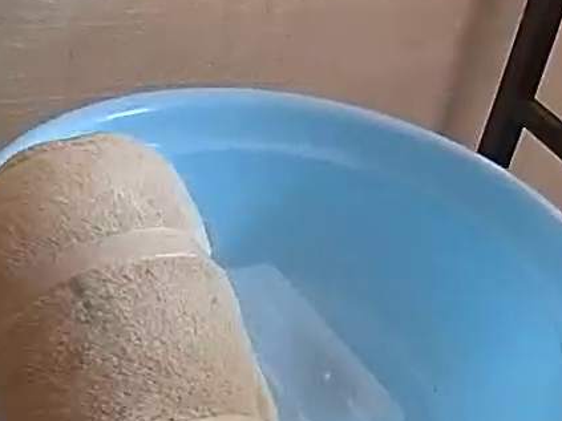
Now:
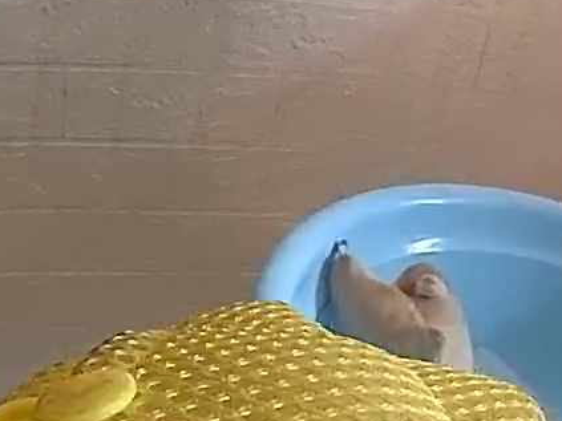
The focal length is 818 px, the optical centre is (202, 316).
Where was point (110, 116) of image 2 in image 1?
out of view
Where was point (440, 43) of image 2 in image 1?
out of view
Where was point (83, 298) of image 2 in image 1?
out of view
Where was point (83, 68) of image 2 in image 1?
out of view
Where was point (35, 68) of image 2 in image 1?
out of view
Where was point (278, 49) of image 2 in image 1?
out of view
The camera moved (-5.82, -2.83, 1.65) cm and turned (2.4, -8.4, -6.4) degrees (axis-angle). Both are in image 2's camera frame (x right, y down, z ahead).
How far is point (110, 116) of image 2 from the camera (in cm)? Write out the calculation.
Match in image 1: out of view, so can't triangulate
Depth by eye ≈ 72.9 cm
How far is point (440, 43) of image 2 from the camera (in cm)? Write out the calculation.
Match in image 1: out of view, so can't triangulate
Depth by eye ≈ 72.0 cm
